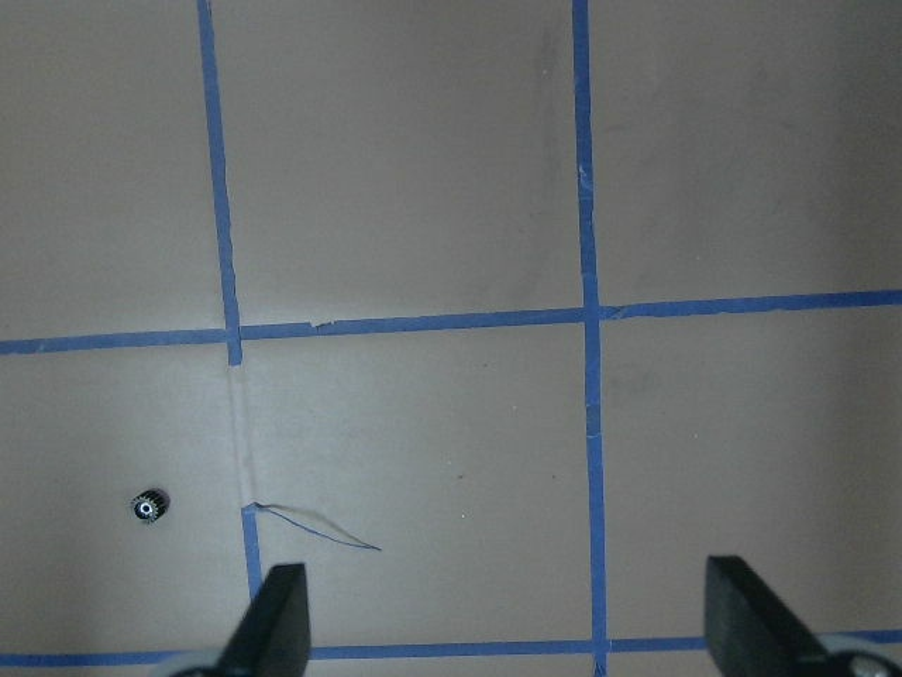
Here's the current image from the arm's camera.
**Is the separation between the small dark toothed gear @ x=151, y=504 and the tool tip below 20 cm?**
No

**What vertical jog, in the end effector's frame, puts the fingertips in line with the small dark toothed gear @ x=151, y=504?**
Down: 9.3 cm

